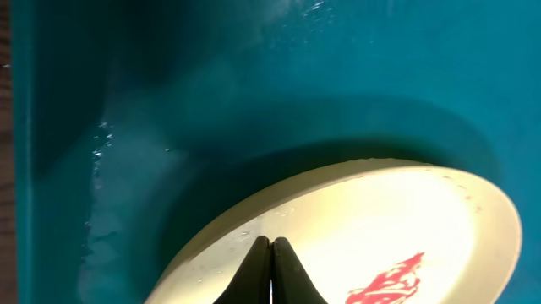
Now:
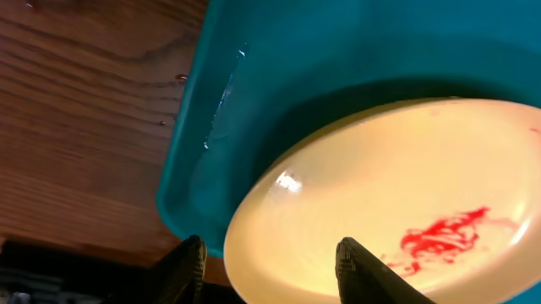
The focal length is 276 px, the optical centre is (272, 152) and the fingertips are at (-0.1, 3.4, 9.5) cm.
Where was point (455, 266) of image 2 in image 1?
out of view
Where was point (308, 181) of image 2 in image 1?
[222, 268]
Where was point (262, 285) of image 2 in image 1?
out of view
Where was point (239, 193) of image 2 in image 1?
[145, 289]
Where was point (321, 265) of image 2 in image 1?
out of view
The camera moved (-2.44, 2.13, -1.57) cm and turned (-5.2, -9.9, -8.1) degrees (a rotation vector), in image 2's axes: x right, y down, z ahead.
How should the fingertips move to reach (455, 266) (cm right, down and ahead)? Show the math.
In image 1: out of view, so can't triangulate
Depth ≈ 18.2 cm
Right of the camera ≈ 12.3 cm
Down from the camera ≈ 7.6 cm
Offset = (right, down, depth) - fingertips = (12.3, 7.6, 18.2) - (-0.1, 3.4, 9.5) = (12.4, 4.2, 8.7) cm
Between the fingers? no
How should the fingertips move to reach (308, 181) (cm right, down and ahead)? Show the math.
In image 1: (222, 268)
Lens distortion: small
With the camera's turn undone = (222, 268) rotated by (5.2, 9.9, 8.1) degrees = (258, 233)
Parallax in y = 233 - 181 = 52 px
Pixels from centre = 233 - 152 = 81 px
Depth = (focal length * move down - pixels from centre * move ahead) / parallax = (276 * 2.13 - 81 * (-1.57)) / 52 = (587.88 - (-127.17)) / 52 = 715.05 / 52 = 13.8 cm
Right of the camera = (x - centre x) * depth / focal length = (308 - 272) * 13.8 / 276 = 1.8 cm
Down from the camera = (y - centre y) * depth / focal length = (181 - 152) * 13.8 / 276 = 1.5 cm
Offset = (right, down, depth) - fingertips = (1.8, 1.5, 13.8) - (-0.1, 3.4, 9.5) = (1.9, -1.9, 4.3) cm
Between the fingers? no
